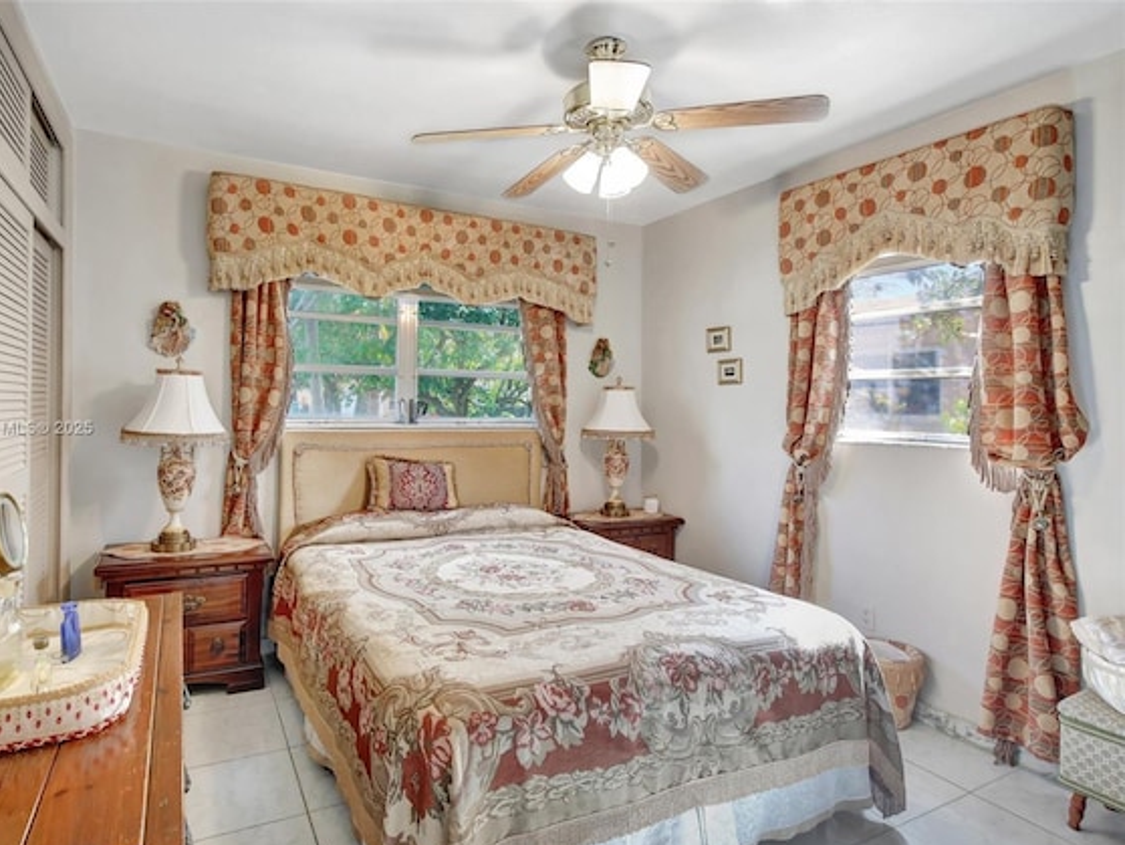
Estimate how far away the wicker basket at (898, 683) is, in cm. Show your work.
Opposite edges: (874, 638), (906, 729)
True size ~ 40.9 cm
Size in pixels = sqrt((906 - 874)**2 + (729 - 638)**2) = 96 px
Focal length ~ 650 px
Depth = focal length * true size / size in pixels = 650 * 40.9 / 96 = 276.9 cm
